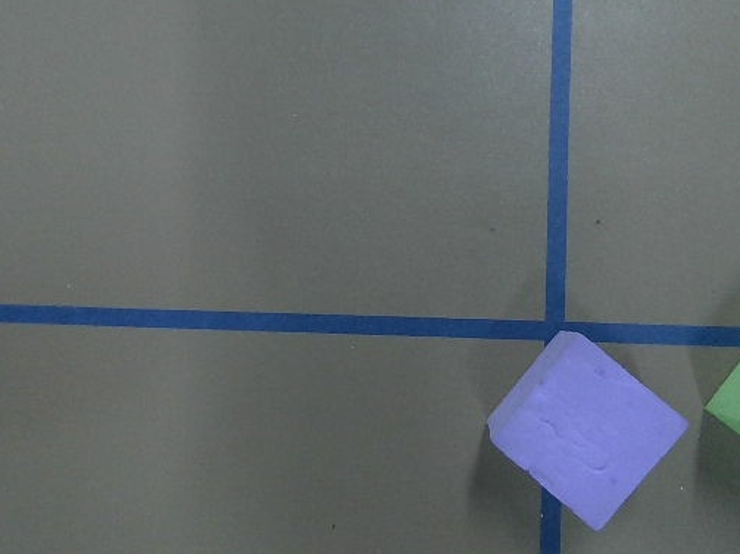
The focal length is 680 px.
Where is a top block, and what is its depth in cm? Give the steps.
Position in the image: (577, 421)
Opposite edges: (537, 481), (628, 373)
Apparent size = √((628 - 537)² + (481 - 373)²) = 141 px
True size ≈ 6.0 cm
Distance from the camera = focal length × true size / apparent size = 680 × 6.0 / 141 = 28.9 cm
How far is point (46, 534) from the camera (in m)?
0.362
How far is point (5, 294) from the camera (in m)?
0.373
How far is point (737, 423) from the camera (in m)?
0.312
